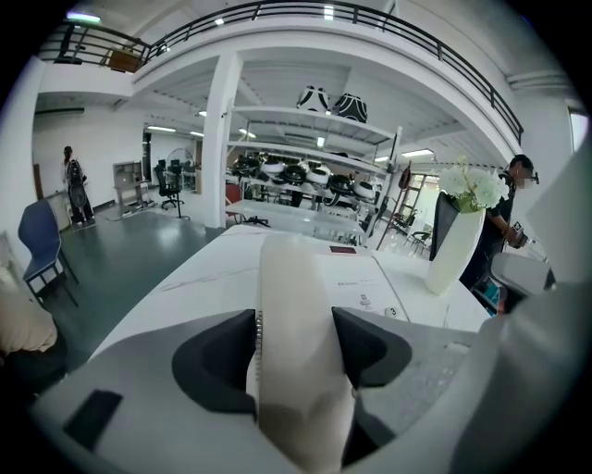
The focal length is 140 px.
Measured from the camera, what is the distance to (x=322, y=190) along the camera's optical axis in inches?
59.91

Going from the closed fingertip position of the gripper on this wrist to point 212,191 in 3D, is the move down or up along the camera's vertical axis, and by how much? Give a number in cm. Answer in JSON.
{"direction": "up", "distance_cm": 67.0}

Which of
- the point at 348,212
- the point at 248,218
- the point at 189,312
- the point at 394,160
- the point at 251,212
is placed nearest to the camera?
the point at 189,312

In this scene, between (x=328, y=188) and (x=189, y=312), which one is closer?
(x=189, y=312)

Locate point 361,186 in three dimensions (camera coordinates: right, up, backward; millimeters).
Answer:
(803, 624, -1520)

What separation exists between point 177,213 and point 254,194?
2062 mm

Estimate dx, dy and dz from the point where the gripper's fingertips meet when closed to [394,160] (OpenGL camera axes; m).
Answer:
(1.104, 0.918, -1.122)

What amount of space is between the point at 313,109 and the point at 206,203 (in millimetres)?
1766

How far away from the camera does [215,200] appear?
1.676m

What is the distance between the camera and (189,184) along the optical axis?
4.994 meters

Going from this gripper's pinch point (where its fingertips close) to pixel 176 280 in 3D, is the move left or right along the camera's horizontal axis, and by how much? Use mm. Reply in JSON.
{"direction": "left", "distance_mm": 187}

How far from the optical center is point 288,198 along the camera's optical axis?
15.615ft

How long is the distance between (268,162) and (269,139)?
566.5 centimetres

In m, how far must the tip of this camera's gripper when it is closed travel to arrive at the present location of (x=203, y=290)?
0.151

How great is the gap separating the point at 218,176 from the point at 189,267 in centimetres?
180.4

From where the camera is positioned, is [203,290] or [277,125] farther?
[277,125]

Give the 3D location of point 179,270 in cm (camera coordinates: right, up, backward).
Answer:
(-18.6, -5.3, -18.8)

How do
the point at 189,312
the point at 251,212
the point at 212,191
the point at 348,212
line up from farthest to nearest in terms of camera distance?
the point at 348,212 → the point at 251,212 → the point at 212,191 → the point at 189,312

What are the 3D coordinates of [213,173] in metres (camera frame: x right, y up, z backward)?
(-1.004, 0.810, -1.504)

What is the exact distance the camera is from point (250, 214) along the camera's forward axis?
190.8 centimetres

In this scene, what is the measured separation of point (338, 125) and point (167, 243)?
2.492m

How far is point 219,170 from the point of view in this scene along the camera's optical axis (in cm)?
155.6

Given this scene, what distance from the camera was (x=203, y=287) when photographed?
0.574 ft

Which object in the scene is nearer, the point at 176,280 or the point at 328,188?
the point at 176,280

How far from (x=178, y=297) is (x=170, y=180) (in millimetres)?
5195

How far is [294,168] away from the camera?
1614mm

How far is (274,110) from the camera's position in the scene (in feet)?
3.964
